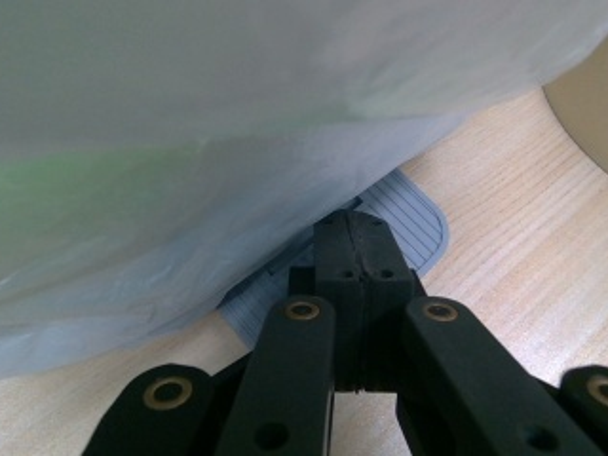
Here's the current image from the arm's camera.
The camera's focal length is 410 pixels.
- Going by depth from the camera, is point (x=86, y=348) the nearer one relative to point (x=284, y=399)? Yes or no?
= No.
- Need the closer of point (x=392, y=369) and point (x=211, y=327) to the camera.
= point (x=392, y=369)
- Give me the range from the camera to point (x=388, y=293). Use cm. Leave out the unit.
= 8
